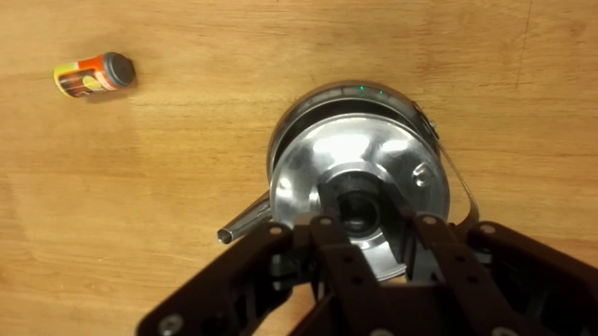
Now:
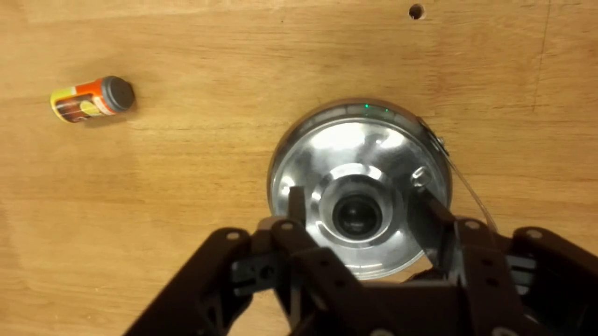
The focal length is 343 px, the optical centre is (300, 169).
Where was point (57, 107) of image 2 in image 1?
[60, 82]
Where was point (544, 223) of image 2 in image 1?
[524, 197]
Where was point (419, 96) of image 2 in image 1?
[408, 74]
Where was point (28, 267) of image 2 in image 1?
[33, 238]
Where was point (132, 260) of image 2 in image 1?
[134, 232]
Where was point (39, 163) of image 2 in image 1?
[42, 137]
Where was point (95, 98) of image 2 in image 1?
[97, 73]
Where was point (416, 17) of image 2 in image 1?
out of view
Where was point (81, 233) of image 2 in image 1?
[84, 206]
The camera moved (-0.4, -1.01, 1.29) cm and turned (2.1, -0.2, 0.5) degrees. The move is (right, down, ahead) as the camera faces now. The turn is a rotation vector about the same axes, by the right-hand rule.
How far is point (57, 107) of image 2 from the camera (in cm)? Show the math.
Match in image 1: (60, 82)
Lens distortion: small
With the camera's turn undone = (60, 82) rotated by (-2.1, 0.2, -0.5) degrees = (63, 98)
Parallax in y = 98 - 107 = -9 px, too small to triangulate
Estimated depth ≈ 26.7 cm
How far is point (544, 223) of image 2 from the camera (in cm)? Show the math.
Match in image 1: (524, 197)
Lens distortion: small
With the camera's turn undone = (524, 197) rotated by (-2.1, 0.2, -0.5) degrees = (527, 208)
Parallax in x = 527 - 544 = -17 px
Pixels from centre = 527 - 300 = 227 px
Depth = (focal length · move right - pixels from centre · move ahead) / parallax = (343 · (-0.4) - 227 · 1.29) / (-17) = (-137.2 - 292.83) / (-17) = -430.03 / (-17) = 25.3 cm
